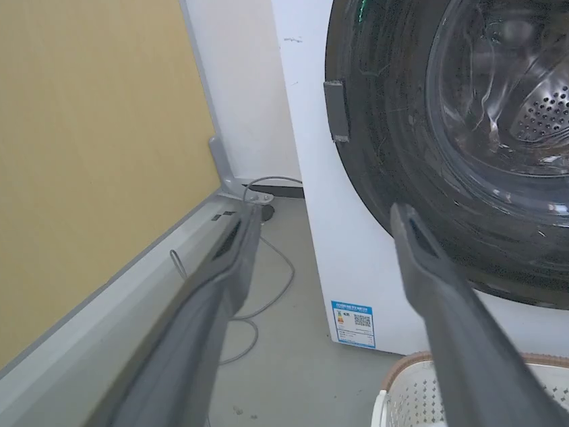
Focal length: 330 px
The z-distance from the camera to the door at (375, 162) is 345 mm.
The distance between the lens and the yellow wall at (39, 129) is 668 mm.
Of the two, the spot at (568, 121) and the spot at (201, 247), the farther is the spot at (201, 247).
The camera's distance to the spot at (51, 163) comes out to 699 mm.
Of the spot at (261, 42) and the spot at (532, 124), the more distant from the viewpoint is the spot at (261, 42).
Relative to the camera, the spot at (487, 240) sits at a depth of 345 mm.
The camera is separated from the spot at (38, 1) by 617 mm.
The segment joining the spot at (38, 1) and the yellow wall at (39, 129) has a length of 230 mm.
